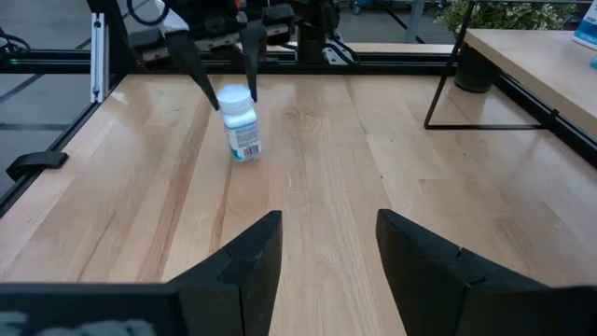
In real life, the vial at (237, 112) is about 9 cm long.
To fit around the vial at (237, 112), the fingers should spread 4 cm.
